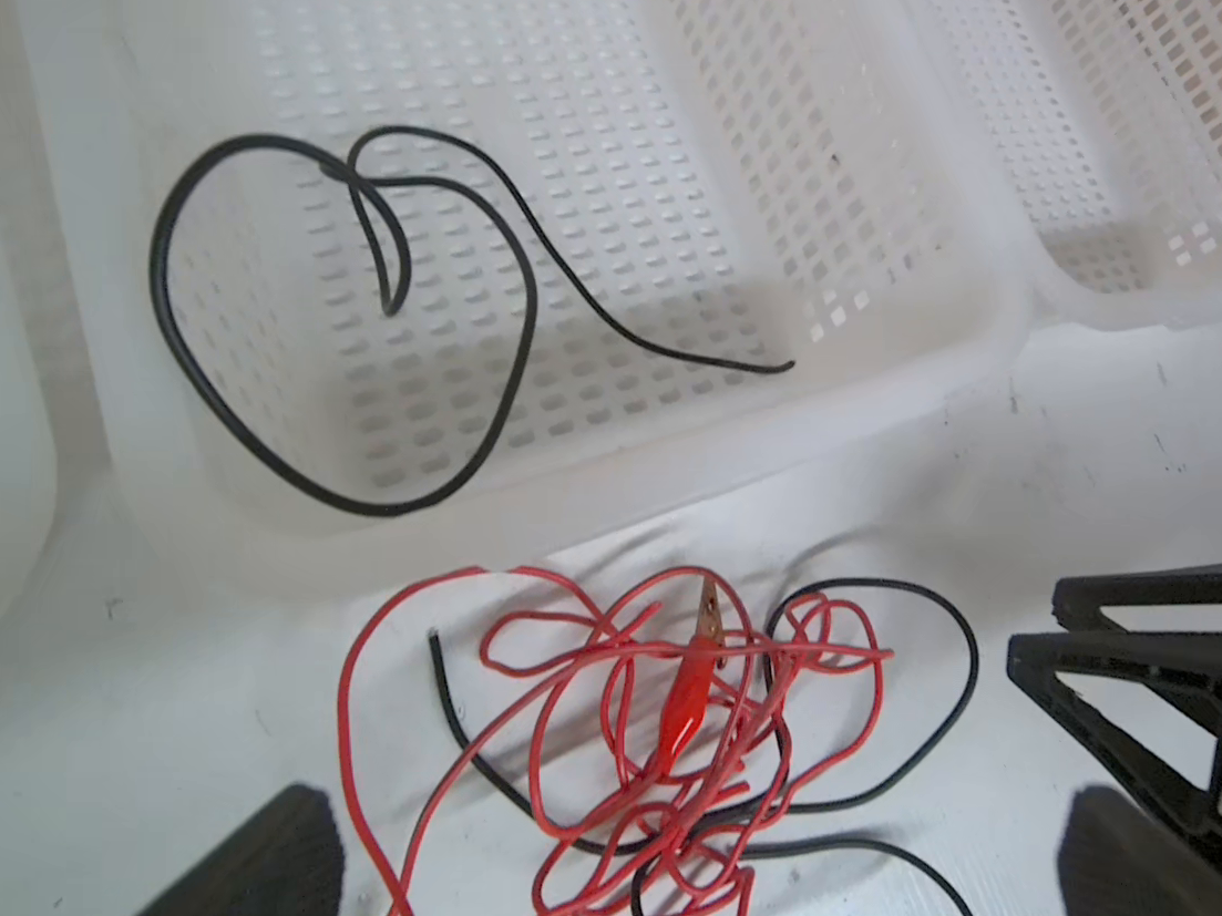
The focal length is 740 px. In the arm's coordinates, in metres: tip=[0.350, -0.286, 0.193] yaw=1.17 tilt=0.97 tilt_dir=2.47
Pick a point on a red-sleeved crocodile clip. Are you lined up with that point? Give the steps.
Red-sleeved crocodile clip: pixel (684, 709)
Where the gripper would land if it went straight down: (500, 812)
Gap right in the picture ≈ 0.051 m
Gap up in the picture ≈ 0.028 m
Picture right, in the arm's axes = (cos(yaw), sin(yaw)) = (cos(1.17), sin(1.17)) = (0.390, 0.921)
Picture up, in the arm's axes = (-sin(yaw), cos(yaw)) = (-0.921, 0.390)
Move = gap right × picture right + gap up × picture up = 0.051 × (0.390, 0.921) + 0.028 × (-0.921, 0.390) = (-0.006, 0.058) m
Target = tip + move = (0.350, -0.286) + (-0.006, 0.058) = (0.344, -0.228) m
Distance to move = √((-0.006)² + 0.058²) = 0.058 m
Lined up (within 0.02 m)? 0.058 ≥ 0.02, so no
